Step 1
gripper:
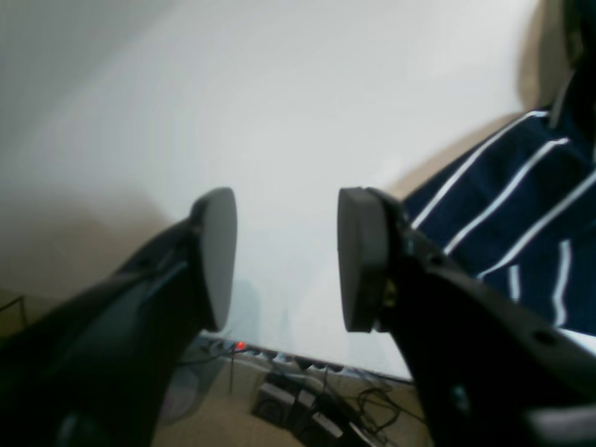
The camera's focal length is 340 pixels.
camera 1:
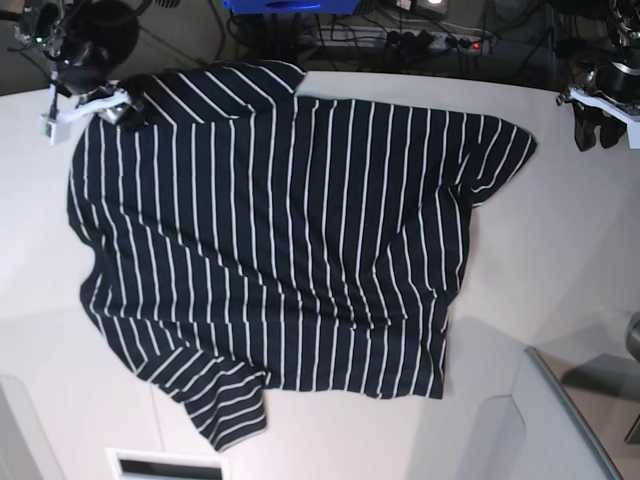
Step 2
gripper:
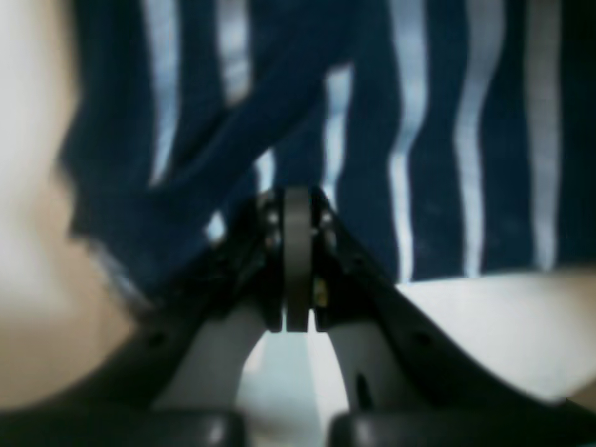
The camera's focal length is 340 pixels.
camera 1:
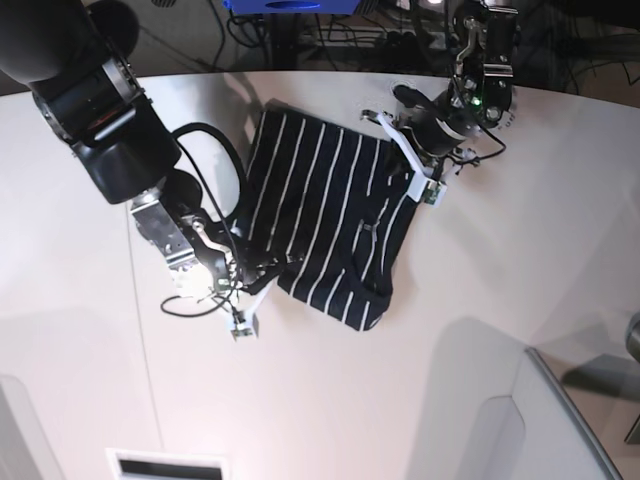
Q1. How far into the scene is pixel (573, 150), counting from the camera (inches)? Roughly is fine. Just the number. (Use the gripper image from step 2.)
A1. 6

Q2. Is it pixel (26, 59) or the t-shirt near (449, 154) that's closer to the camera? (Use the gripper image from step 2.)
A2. pixel (26, 59)

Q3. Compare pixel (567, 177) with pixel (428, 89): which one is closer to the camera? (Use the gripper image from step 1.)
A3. pixel (567, 177)

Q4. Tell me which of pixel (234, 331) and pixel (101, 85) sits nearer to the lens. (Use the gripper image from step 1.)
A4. pixel (234, 331)

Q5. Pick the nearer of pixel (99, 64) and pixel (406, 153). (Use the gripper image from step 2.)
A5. pixel (99, 64)

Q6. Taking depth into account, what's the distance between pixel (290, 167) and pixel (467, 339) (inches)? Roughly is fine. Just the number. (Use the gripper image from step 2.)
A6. 4

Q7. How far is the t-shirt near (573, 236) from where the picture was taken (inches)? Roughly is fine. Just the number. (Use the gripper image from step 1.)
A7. 8

